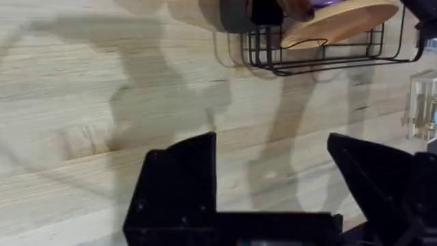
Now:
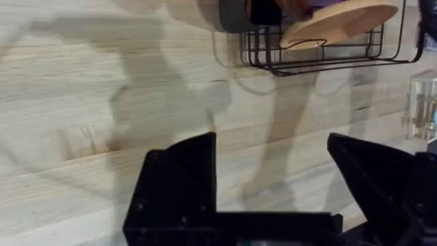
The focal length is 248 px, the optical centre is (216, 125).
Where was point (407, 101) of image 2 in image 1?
[407, 101]
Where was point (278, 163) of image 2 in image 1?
[279, 163]
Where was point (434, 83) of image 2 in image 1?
[434, 83]
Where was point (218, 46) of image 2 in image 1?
[218, 46]
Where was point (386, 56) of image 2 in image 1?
[387, 55]
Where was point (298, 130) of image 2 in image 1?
[298, 130]
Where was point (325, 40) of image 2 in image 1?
[325, 40]
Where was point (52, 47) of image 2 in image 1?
[52, 47]
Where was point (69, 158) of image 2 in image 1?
[69, 158]
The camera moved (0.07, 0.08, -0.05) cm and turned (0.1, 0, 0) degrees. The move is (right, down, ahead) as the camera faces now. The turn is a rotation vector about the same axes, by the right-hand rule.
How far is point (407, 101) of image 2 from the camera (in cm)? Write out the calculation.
Match in image 1: (407, 101)
Lens distortion: small
Without the rotation = (407, 101) rotated by (-0.1, 0, 0) degrees = (407, 101)
Disparity in x = 407 − 407 = 0 px, too small to triangulate
Depth ≈ 74.0 cm
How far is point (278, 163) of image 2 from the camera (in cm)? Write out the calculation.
Match in image 1: (279, 163)
Lens distortion: small
Without the rotation = (279, 163) rotated by (-0.1, 0, 0) degrees = (279, 163)
Disparity in x = 279 − 278 = 1 px, too small to triangulate
Depth ≈ 54.7 cm
